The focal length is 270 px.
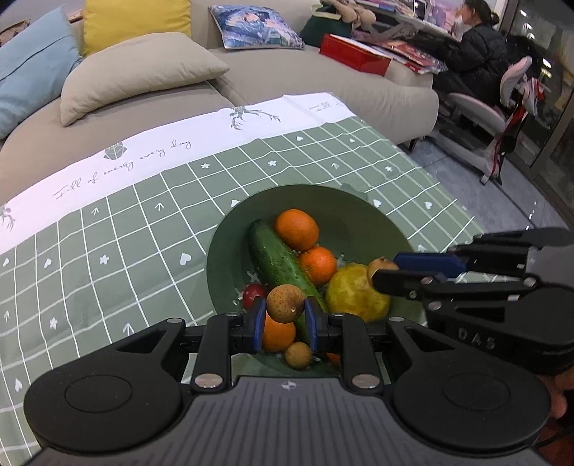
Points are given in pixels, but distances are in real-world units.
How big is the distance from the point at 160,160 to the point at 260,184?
0.585 feet

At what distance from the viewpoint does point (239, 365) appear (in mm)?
227

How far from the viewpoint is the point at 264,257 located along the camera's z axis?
24.8cm

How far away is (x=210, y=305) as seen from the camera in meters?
0.262

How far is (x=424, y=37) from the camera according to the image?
0.989 m

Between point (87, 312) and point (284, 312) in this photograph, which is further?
point (87, 312)

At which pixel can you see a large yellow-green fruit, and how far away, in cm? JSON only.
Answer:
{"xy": [354, 295], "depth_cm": 22.9}

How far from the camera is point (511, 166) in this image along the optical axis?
5.124 feet

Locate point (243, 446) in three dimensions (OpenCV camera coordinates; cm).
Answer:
(-0.9, 4.0, 4.0)

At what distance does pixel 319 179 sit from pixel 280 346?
0.268 meters

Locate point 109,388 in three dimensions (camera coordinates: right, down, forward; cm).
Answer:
(-4.5, 3.8, 4.8)

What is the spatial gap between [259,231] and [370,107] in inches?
28.93

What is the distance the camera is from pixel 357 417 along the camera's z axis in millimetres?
48

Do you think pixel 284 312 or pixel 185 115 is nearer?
pixel 284 312

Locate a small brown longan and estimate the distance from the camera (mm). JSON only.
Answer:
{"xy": [297, 354], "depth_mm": 219}

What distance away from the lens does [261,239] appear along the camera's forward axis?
0.255 metres

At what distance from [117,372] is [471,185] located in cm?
162.0

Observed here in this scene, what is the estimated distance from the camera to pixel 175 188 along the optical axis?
0.357 m

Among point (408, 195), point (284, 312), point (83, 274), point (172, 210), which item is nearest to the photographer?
point (284, 312)
